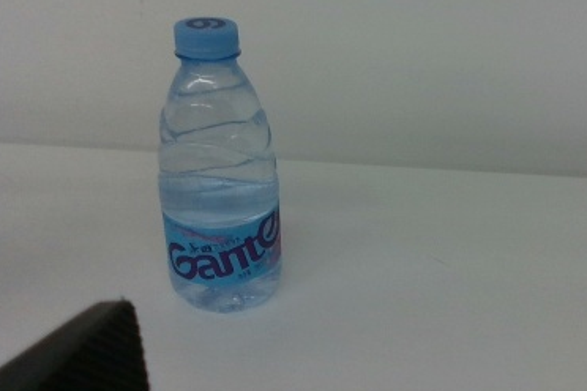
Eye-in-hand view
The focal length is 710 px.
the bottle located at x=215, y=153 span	0.171 m
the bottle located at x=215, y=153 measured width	0.064 m
